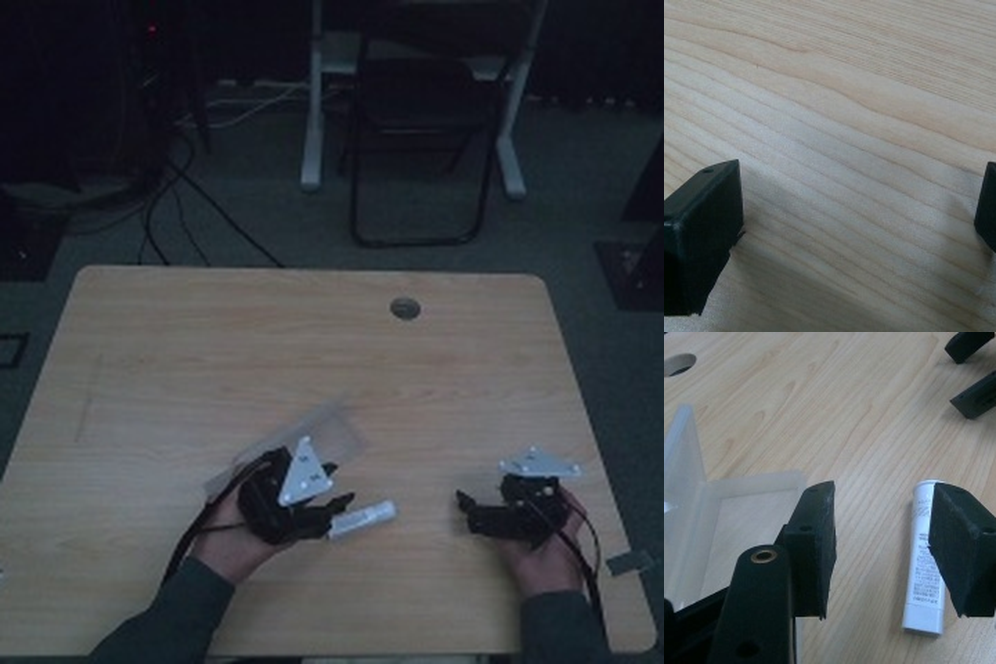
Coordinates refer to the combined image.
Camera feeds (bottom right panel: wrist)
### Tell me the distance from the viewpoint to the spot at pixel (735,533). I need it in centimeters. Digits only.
21.7

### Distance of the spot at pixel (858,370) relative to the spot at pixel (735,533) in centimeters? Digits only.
20.3

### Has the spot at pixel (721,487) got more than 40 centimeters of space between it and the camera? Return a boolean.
False

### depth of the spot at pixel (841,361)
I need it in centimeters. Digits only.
31.7

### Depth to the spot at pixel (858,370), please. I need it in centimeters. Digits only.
30.5

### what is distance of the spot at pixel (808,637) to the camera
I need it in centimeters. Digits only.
16.8

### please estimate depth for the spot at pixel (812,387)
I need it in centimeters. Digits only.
29.9

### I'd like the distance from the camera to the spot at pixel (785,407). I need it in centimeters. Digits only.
28.9

